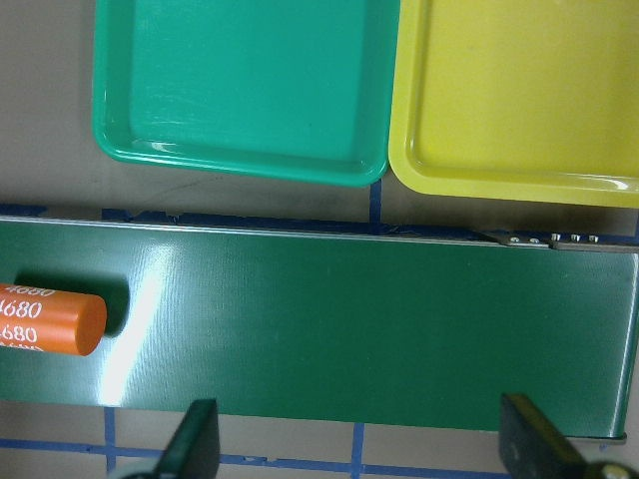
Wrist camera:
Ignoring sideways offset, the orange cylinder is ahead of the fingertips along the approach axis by 17cm.
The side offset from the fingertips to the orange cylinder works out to 21cm left.
